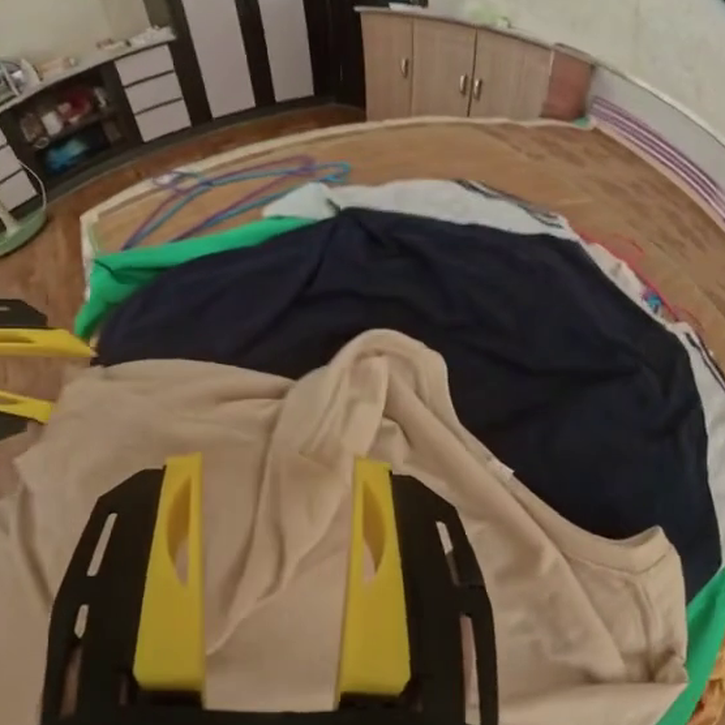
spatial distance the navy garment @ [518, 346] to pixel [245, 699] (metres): 0.348
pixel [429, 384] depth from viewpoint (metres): 0.275
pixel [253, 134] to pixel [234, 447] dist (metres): 2.641
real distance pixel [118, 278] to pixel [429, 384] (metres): 0.306
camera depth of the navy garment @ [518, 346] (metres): 0.338
